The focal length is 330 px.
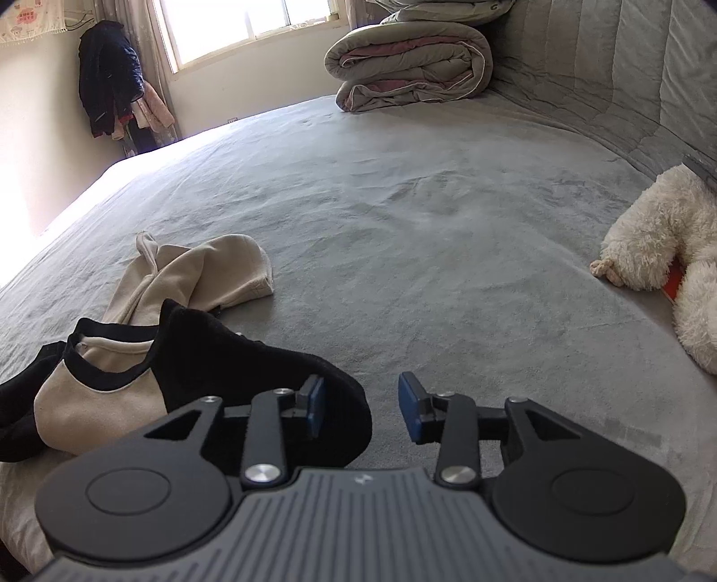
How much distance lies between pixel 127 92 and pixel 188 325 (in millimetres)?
2640

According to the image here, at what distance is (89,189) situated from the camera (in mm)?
1243

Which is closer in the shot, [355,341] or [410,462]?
[410,462]

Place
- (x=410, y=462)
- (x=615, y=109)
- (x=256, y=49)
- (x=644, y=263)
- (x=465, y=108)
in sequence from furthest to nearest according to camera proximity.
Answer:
(x=256, y=49) > (x=465, y=108) > (x=615, y=109) > (x=644, y=263) > (x=410, y=462)

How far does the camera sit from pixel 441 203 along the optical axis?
39.3cm

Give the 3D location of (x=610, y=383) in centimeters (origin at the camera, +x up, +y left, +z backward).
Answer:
(-6.0, -17.3, -17.8)

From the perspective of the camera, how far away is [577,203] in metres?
0.338

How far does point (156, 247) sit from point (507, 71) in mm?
1040

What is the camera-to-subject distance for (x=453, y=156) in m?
0.498

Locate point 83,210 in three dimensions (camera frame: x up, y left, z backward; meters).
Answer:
(0.351, 1.122, -0.961)

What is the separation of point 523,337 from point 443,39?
96.7 cm

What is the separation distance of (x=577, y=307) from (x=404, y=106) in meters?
0.860

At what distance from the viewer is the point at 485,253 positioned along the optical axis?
308 mm

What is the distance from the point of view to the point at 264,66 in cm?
200.4

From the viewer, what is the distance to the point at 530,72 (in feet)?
2.216

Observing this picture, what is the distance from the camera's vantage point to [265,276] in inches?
12.51

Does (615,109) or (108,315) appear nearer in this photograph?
(108,315)
